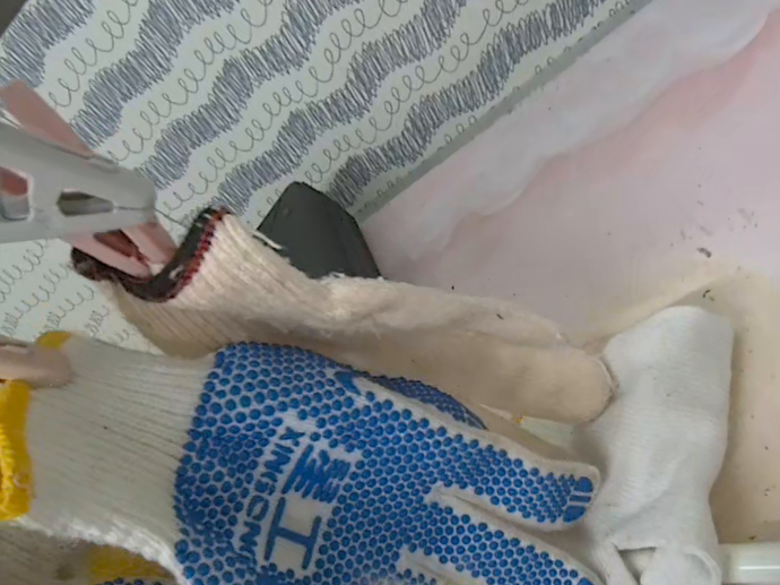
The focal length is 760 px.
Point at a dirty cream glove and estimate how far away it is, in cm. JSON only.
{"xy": [225, 293], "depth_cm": 22.2}
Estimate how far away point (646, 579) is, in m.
0.286
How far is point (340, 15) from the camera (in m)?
0.509
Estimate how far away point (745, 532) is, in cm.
29.4
